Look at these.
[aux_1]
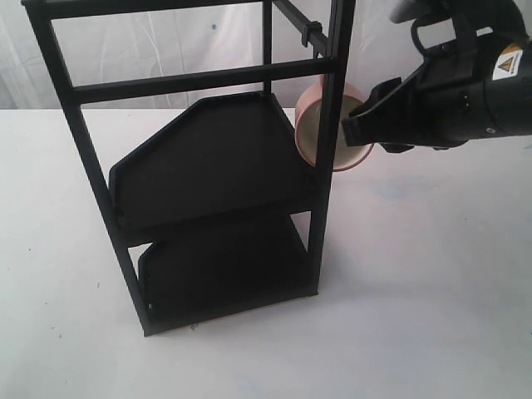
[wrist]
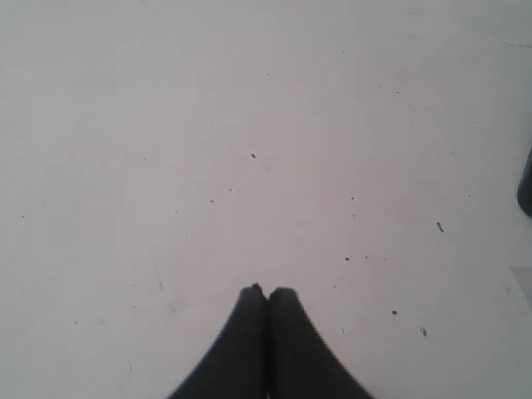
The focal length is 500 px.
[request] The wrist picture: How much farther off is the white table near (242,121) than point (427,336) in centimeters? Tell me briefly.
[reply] By about 13.0cm.
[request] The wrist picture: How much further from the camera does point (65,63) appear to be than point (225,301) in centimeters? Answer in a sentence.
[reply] Point (65,63) is 16.5cm farther back.
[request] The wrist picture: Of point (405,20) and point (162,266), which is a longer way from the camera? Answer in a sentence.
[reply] My answer is point (405,20).
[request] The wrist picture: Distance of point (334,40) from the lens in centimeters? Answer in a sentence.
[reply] Point (334,40) sits about 47.1cm away.
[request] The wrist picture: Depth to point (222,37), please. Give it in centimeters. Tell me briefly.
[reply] Close to 47.4cm.
